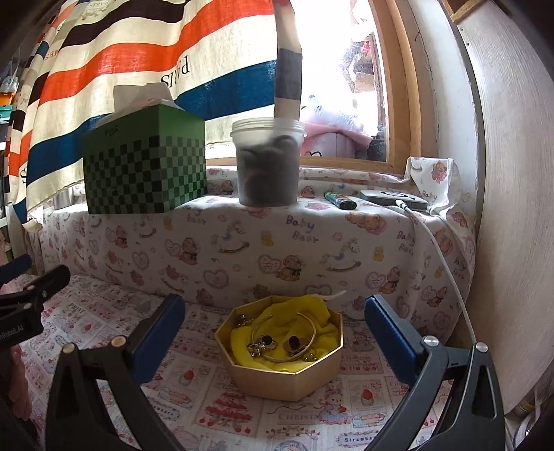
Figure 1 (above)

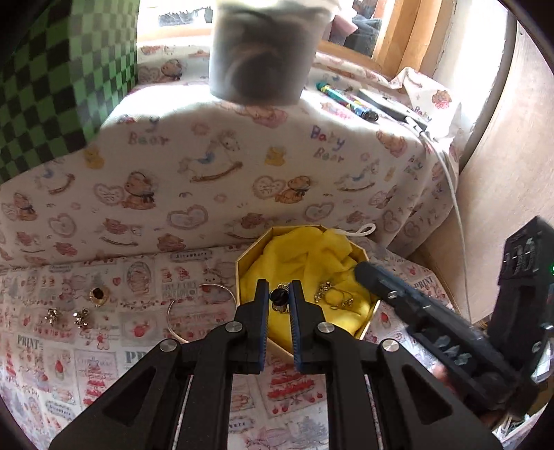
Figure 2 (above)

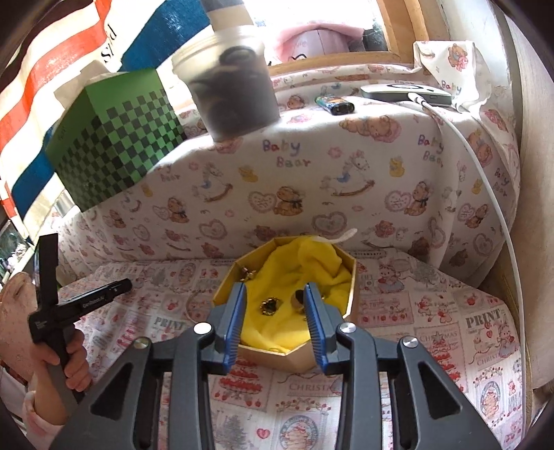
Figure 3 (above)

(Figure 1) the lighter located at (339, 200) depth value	24.1 cm.
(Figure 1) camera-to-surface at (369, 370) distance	17.4 cm.
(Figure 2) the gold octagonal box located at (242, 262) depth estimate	17.4 cm.
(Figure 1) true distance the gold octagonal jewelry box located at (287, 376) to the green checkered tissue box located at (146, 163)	25.7 cm.
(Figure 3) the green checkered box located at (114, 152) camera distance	15.7 cm.
